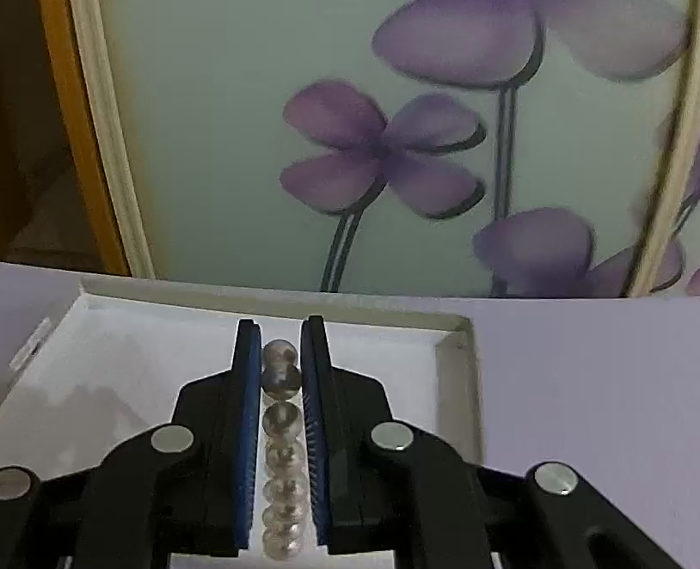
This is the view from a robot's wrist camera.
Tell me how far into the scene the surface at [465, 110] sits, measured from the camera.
63.1 cm
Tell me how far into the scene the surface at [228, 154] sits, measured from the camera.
68.6 cm
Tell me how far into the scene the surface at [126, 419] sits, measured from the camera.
31.2 cm
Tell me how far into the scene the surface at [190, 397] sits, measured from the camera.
9.3 cm
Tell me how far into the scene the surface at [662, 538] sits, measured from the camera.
24.4 cm
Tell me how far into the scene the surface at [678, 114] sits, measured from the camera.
60.8 cm
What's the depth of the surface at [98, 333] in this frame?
36.7 cm
